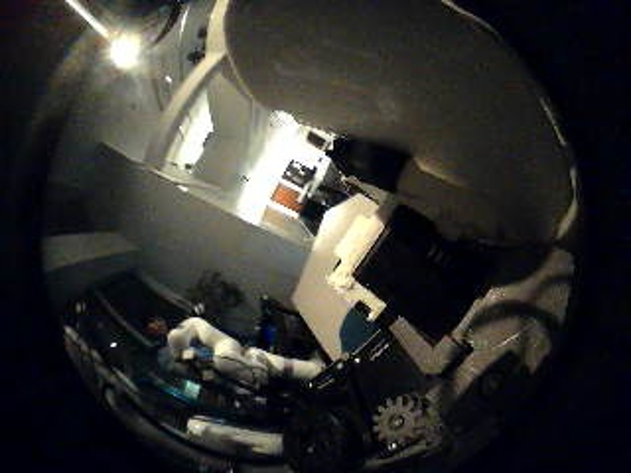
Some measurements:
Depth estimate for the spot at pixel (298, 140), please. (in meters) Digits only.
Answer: 4.876
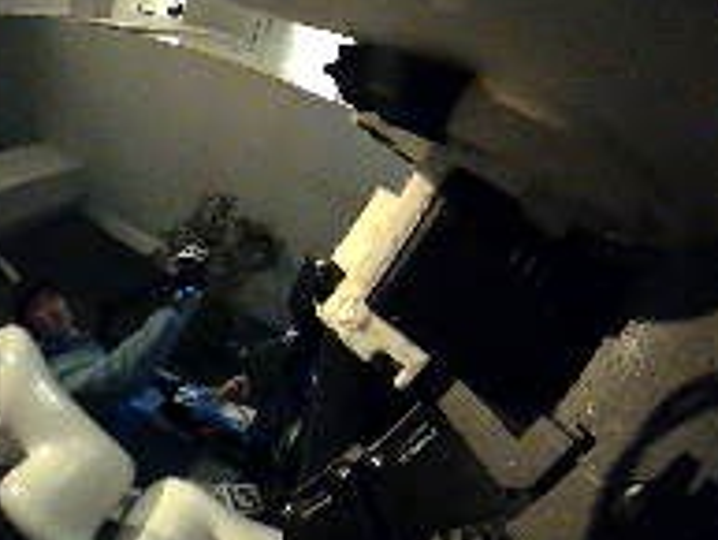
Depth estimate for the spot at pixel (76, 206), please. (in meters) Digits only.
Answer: 2.078
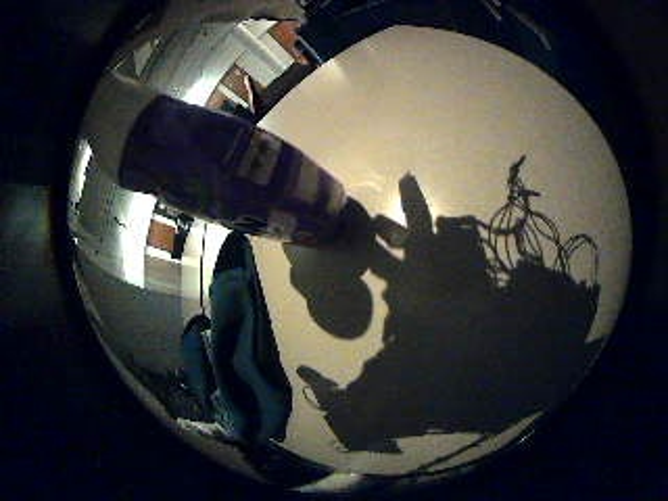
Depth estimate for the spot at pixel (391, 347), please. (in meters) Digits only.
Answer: 0.082
